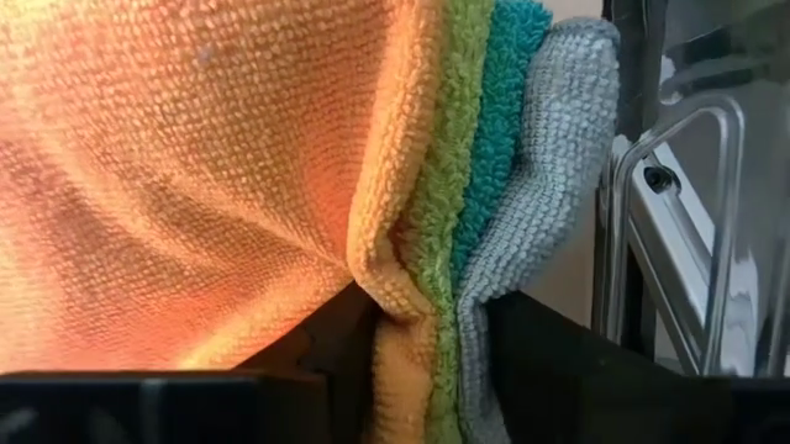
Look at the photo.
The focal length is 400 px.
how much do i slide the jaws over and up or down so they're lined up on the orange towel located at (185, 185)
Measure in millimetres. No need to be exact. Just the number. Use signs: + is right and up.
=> -58, 33
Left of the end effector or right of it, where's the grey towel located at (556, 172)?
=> right
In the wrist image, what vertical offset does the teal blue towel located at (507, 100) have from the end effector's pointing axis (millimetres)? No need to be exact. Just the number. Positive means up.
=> 51
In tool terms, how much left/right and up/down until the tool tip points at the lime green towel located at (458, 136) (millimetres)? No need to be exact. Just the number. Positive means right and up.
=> 2, 45
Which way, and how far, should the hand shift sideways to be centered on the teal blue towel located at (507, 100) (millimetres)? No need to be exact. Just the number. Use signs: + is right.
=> 13
